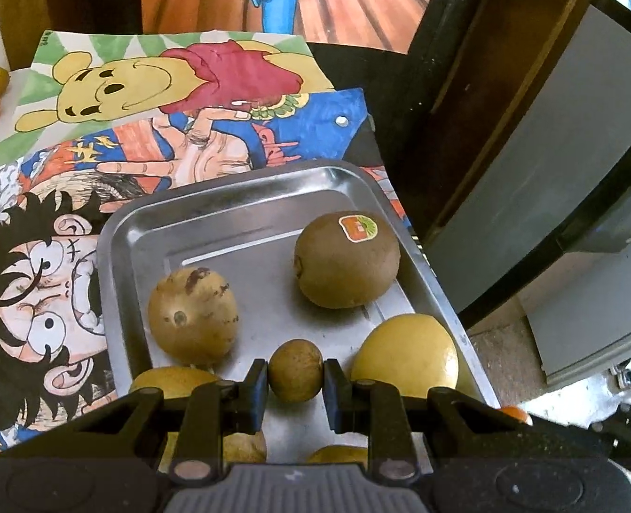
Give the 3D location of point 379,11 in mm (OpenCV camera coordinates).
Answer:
(146, -533, 611)

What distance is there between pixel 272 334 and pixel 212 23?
640 mm

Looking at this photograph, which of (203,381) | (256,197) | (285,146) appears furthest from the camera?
(285,146)

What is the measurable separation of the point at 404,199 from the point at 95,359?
1041 mm

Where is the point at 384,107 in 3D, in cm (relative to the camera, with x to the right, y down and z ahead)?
(18.7, -40.1, 86.4)

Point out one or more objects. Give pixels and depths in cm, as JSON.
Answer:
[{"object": "steel tray", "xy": [217, 221], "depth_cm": 23.1}, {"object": "spotted brown fruit", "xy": [193, 316], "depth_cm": 15.6}, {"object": "sticker", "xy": [358, 228], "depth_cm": 18.7}, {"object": "yellow citrus", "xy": [405, 353], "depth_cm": 15.4}, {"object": "small brown fruit", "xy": [295, 370], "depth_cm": 14.5}]

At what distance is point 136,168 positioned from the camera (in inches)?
9.40

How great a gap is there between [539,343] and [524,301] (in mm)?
306

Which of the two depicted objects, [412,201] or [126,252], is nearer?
[126,252]

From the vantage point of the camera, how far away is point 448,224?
34.97 inches

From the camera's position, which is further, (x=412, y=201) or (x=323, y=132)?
(x=412, y=201)

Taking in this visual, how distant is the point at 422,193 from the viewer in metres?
0.988

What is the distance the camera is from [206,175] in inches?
9.78

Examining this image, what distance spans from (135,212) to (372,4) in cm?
68.2

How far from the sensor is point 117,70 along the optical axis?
12.78 inches

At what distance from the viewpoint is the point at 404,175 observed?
1.066 metres

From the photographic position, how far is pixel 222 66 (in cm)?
35.8

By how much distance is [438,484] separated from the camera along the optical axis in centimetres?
4.8
